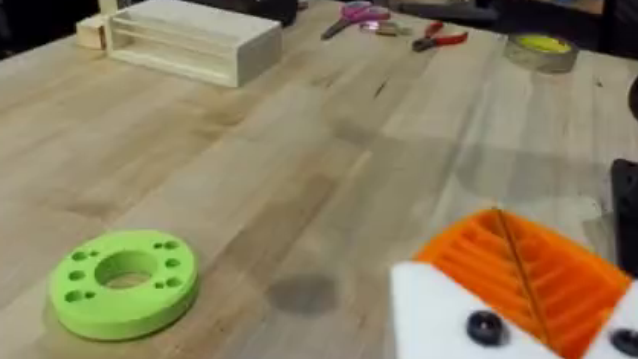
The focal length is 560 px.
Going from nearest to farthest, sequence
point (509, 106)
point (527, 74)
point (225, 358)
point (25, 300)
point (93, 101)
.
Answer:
1. point (225, 358)
2. point (25, 300)
3. point (93, 101)
4. point (509, 106)
5. point (527, 74)

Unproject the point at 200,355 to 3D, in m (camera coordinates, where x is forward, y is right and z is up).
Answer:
(0.341, -0.071, -0.106)

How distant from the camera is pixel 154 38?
70.8cm

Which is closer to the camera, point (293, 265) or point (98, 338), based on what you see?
point (98, 338)

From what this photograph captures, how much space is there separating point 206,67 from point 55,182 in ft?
0.832

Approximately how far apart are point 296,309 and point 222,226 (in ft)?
0.345

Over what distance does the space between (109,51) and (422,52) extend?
1.397 feet

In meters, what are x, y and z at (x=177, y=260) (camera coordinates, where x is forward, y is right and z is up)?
(0.380, -0.094, -0.054)

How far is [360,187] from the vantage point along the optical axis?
1.655ft

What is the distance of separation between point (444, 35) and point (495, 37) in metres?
0.094

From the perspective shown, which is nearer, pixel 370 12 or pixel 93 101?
pixel 93 101

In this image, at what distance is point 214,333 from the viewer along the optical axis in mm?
355

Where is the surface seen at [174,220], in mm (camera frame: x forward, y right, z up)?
(450, -113, -33)

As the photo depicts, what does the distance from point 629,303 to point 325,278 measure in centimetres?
28.4

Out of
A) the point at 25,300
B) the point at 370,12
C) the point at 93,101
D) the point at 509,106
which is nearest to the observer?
the point at 25,300

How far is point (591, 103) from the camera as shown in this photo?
70.0 cm

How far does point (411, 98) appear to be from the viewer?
67.4 centimetres

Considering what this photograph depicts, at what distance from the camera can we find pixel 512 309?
0.438ft

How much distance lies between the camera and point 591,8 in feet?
5.689

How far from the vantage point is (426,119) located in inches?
24.73

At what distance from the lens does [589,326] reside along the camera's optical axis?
0.412 ft

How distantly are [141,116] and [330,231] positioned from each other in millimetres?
264

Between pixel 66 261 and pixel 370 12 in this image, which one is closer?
pixel 66 261
